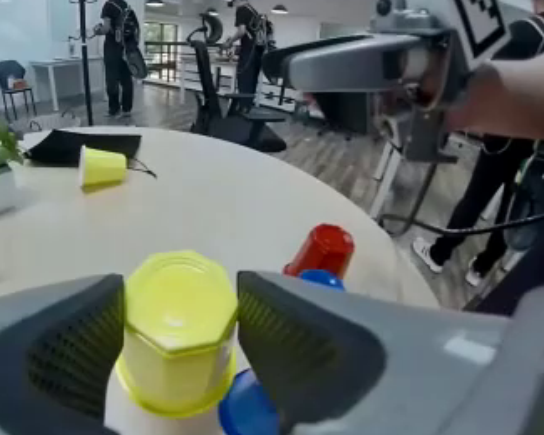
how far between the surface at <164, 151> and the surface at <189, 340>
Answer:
1.7 feet
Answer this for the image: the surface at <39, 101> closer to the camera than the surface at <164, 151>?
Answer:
no
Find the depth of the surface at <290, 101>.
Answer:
12.6 feet
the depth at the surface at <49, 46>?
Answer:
7.4 feet
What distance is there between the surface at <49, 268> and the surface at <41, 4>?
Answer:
15.3 feet
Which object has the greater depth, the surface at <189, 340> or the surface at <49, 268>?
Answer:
the surface at <49, 268>
